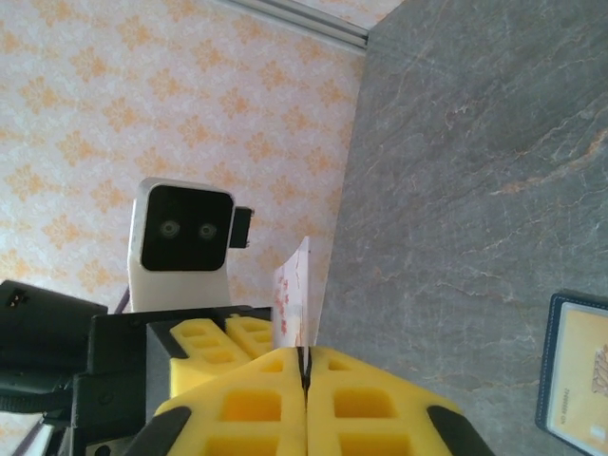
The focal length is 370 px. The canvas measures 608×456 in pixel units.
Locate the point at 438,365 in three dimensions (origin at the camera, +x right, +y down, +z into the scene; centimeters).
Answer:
(14.0, 15.1, 39.6)

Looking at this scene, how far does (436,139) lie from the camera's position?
0.459m

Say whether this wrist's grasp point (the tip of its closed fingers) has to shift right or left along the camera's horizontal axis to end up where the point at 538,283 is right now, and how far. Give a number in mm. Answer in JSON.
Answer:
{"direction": "right", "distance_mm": 190}

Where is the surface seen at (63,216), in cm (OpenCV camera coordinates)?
(-41.4, -1.5, 62.3)

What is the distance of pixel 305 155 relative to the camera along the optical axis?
0.753m

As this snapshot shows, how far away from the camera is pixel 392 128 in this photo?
0.562m

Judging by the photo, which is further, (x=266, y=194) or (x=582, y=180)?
(x=266, y=194)

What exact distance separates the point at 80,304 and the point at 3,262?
20.43 inches

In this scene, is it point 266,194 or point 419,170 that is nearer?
point 419,170

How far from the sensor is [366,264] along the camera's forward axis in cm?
57.4

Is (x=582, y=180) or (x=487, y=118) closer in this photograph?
(x=582, y=180)

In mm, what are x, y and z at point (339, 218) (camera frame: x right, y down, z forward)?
(59, -13, 691)

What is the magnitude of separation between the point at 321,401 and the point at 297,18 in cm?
75.9

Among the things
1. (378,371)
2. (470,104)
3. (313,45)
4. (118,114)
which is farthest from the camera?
(313,45)

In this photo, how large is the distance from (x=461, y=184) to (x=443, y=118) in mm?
98

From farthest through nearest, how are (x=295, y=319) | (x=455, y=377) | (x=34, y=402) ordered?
(x=455, y=377)
(x=34, y=402)
(x=295, y=319)

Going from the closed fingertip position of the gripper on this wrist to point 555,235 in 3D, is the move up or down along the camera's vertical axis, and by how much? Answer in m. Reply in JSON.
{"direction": "up", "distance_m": 0.027}

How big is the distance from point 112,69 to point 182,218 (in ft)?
1.936

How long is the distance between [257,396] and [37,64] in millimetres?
736

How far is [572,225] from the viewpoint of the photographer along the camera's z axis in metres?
0.286

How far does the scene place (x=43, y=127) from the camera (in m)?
0.603

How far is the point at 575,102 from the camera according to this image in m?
0.299

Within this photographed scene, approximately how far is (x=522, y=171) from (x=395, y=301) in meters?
0.227

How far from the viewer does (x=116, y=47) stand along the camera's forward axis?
0.627m

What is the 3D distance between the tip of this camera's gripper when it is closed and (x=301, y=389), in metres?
0.026

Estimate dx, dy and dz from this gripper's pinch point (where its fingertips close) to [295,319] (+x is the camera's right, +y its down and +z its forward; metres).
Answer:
(-0.004, -0.009, 0.009)

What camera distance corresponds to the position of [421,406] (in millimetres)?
62
